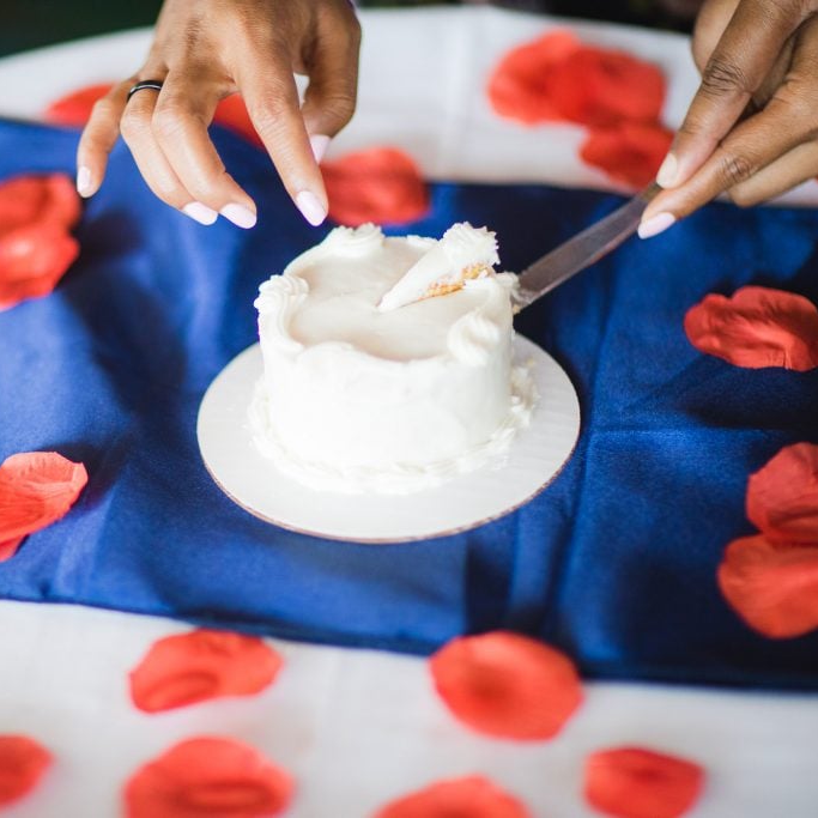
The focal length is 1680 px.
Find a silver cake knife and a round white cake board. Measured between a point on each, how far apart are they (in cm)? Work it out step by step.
Silver cake knife: at (581, 250), depth ≈ 73.1 cm
Round white cake board: at (387, 508), depth ≈ 64.1 cm
Offset in the image plane ≈ 14.2 cm
Depth offset = 73.1 - 64.1 = 9.0 cm
Distance = sqrt(offset in the image plane^2 + depth offset^2) = sqrt(14.2^2 + 9.0^2) = 16.8 cm
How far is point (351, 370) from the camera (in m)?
0.63
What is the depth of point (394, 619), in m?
0.61
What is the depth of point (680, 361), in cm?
70.6
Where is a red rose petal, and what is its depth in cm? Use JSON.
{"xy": [507, 684], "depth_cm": 58.2}
